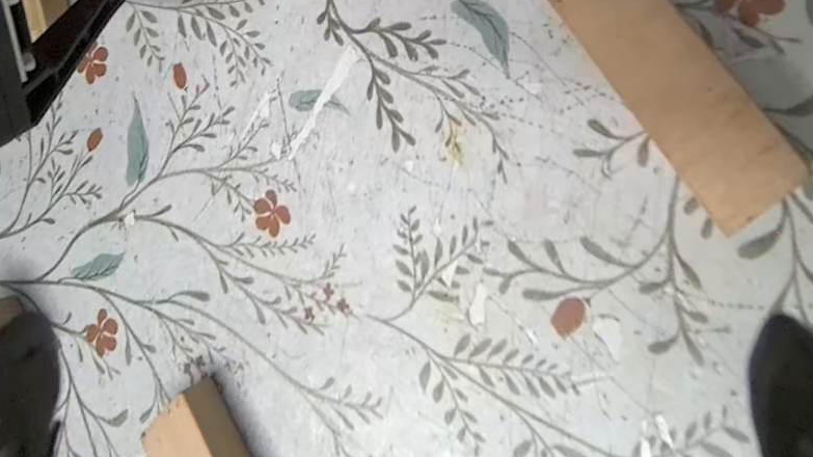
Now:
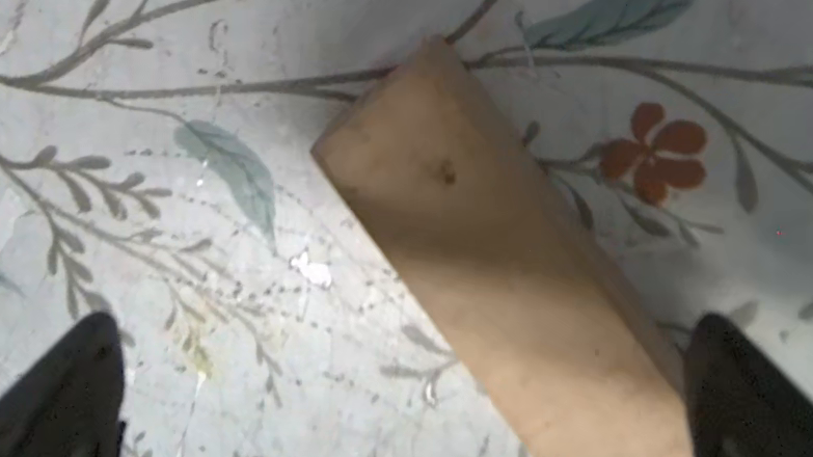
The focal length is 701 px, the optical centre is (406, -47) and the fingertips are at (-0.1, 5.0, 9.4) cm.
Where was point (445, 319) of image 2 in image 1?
[615, 80]
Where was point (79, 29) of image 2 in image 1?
out of view
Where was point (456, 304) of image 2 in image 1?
[620, 71]
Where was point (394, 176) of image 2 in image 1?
out of view
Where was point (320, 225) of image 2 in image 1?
[537, 56]
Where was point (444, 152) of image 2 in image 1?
out of view
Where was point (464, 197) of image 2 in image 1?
[625, 0]
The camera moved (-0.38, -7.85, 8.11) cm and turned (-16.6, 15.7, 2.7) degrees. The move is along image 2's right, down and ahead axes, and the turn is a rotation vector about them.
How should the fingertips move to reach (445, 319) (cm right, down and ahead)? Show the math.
Same point in image 1: (615, 80)
Lens distortion: small
Without the rotation = (615, 80) rotated by (16.6, -15.7, -2.7) degrees = (416, -132)
Disparity in y = -132 - 319 = -451 px
Pixels from centre = -132 - (-47) = -85 px
Depth = (focal length · move down - pixels from centre · move ahead) / disparity = (701 · (-7.85) - (-85) · 8.11) / (-451) = (-5502.85 - (-689.35)) / (-451) = -4813.5 / (-451) = 10.7 cm
Right of the camera ≈ 0.6 cm
Down from the camera ≈ 5.2 cm
Offset = (right, down, depth) - fingertips = (0.6, 5.2, 10.7) - (-0.1, 5.0, 9.4) = (0.7, 0.2, 1.3) cm
Between the fingers? maybe
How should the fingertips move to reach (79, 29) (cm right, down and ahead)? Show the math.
Same point in image 1: out of view, so can't triangulate
Estimated depth ≈ 13.1 cm
Right of the camera = (x - centre x) · depth / focal length = (79 - 406) · 13.1 / 701 = -6.1 cm
Down from the camera = (y - centre y) · depth / focal length = (29 - (-47)) · 13.1 / 701 = 1.4 cm
Offset = (right, down, depth) - fingertips = (-6.1, 1.4, 13.1) - (-0.1, 5.0, 9.4) = (-6.0, -3.6, 3.7) cm
Between the fingers? no
